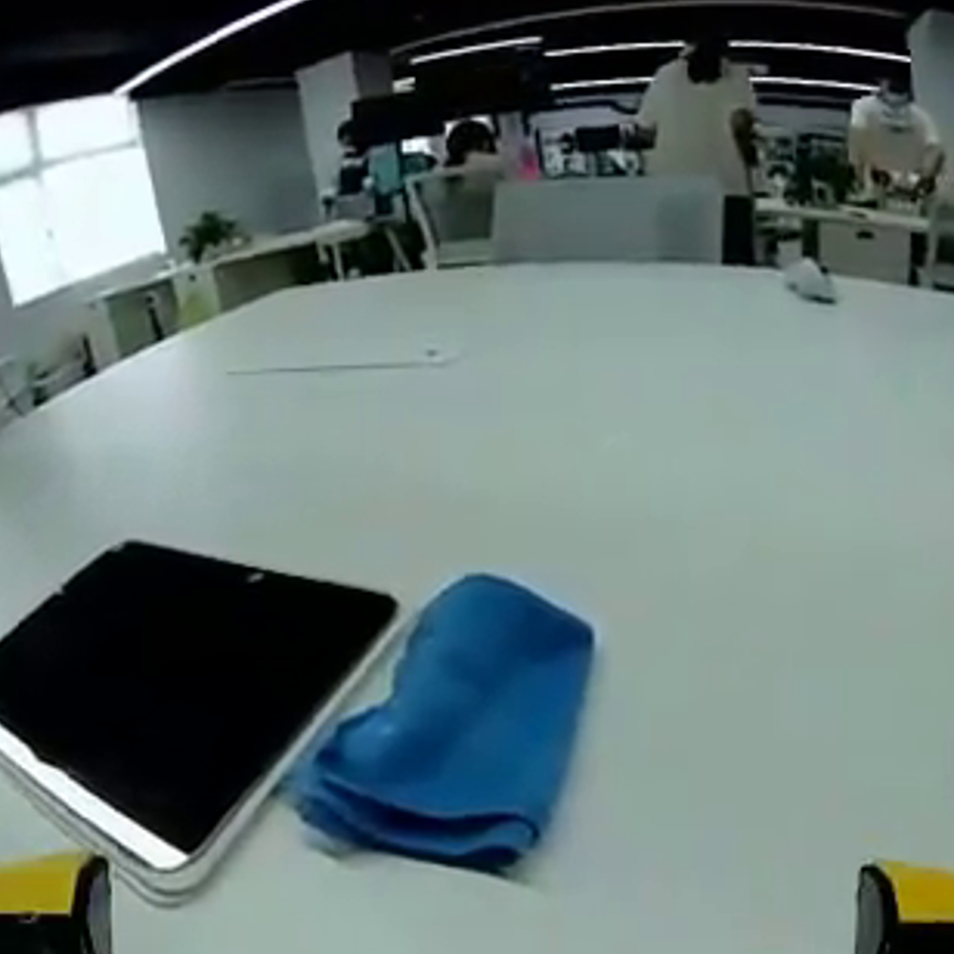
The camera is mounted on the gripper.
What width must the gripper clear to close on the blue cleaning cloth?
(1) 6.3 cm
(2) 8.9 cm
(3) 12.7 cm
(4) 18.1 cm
(1) 6.3 cm
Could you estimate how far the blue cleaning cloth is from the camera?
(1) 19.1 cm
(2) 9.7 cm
(1) 19.1 cm
